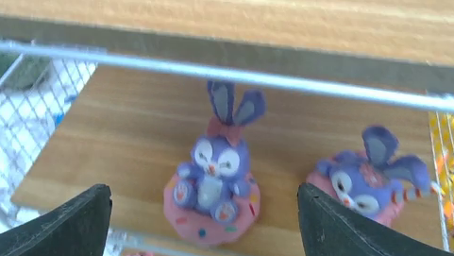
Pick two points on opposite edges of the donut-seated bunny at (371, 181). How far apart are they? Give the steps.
True span ≈ 4.9 cm
Endpoints: (351, 151), (396, 216)
Span in pixels = √((396 - 351)² + (216 - 151)²) = 79 px
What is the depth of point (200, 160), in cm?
22.5
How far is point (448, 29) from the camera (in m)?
0.099
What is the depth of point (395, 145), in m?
0.170
